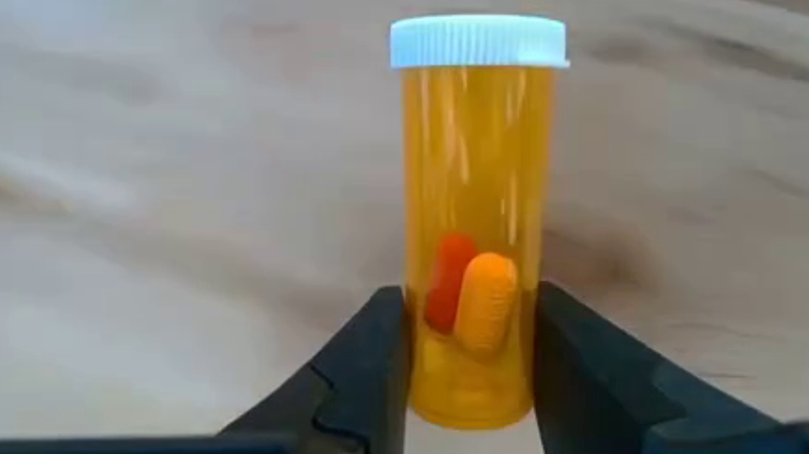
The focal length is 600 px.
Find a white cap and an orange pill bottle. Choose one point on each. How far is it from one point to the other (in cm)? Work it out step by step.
White cap: at (434, 40), depth ≈ 8.8 cm
Orange pill bottle: at (480, 64), depth ≈ 8.6 cm
Difference across the image ≈ 0.8 cm
Depth difference = 8.8 − 8.6 = 0.2 cm
Distance = √(difference across the image² + depth difference²) = √(0.8² + 0.2²) = 0.8 cm
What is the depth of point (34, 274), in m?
0.165
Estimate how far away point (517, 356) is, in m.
0.093
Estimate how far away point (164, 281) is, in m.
0.157
